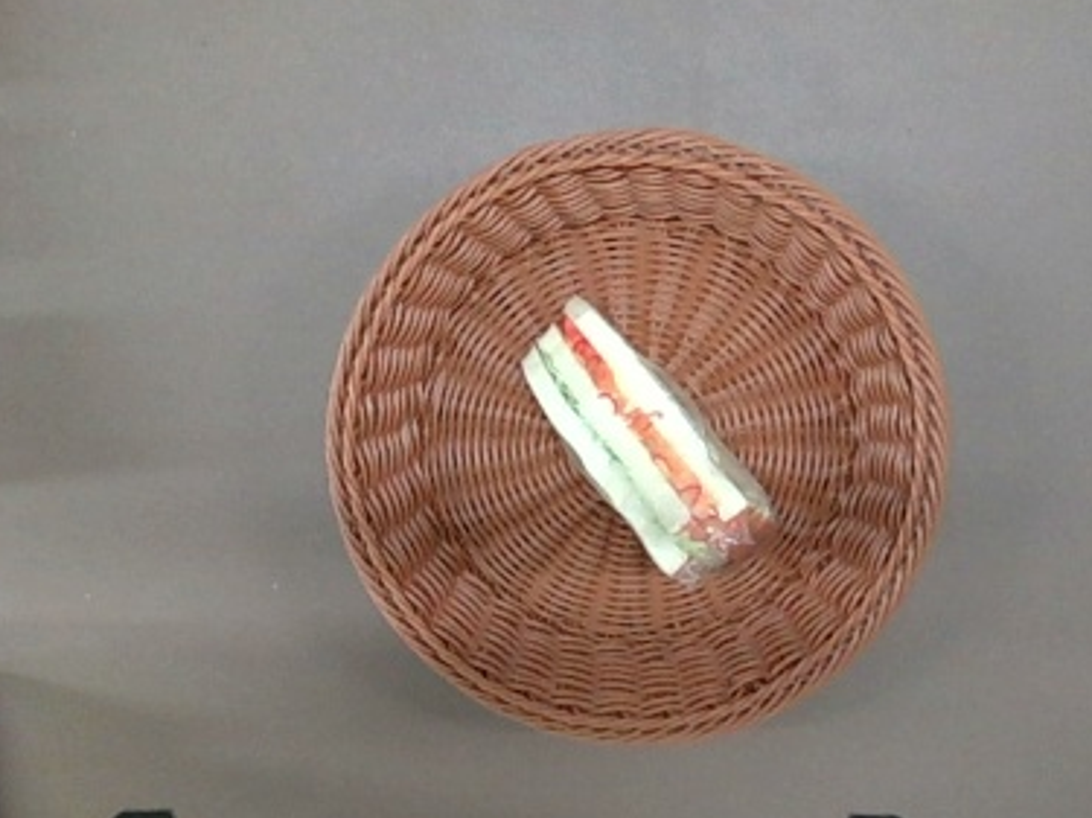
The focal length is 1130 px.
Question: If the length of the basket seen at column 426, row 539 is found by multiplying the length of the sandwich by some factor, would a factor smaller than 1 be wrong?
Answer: yes

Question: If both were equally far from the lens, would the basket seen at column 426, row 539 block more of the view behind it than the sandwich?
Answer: yes

